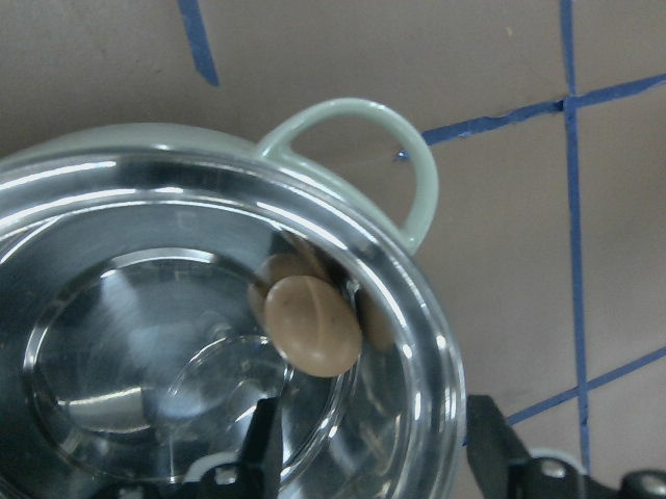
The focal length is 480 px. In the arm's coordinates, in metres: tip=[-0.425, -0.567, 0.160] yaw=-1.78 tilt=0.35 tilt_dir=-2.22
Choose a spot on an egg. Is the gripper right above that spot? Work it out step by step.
Egg: at (313, 327)
Going straight down, the gripper lands at: (303, 322)
Gap right in the picture: about 0.005 m
Gap up in the picture: about -0.003 m
Picture right, in the arm's axes = (cos(yaw), sin(yaw)) = (cos(-1.78), sin(-1.78)) = (-0.208, -0.978)
Picture up, in the arm's axes = (-sin(yaw), cos(yaw)) = (0.978, -0.208)
Move = gap right * picture right + gap up * picture up = 0.005 * (-0.208, -0.978) + (-0.003) * (0.978, -0.208) = (-0.004, -0.004) m
New position = tip + move = (-0.425, -0.567) + (-0.004, -0.004) = (-0.429, -0.571) m
Distance to move = sqrt((-0.004)^2 + (-0.004)^2) = 0.006 m
Lined up (within 0.02 m)? 0.006 < 0.02, so yes
